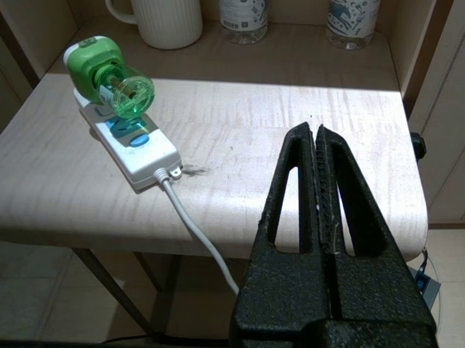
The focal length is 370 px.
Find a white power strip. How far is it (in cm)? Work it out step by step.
Location: (141, 149)
Edges: (106, 146), (148, 117)
Apparent size = √((148 - 106)² + (146 - 117)²) = 51 px
Real size ≈ 5.3 cm
Depth = focal length × real size / apparent size = 370 × 5.3 / 51 = 38.5 cm
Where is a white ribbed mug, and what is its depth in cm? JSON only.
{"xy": [177, 16], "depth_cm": 49.1}
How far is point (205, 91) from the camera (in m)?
0.47
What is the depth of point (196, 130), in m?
0.43
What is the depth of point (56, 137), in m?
0.42
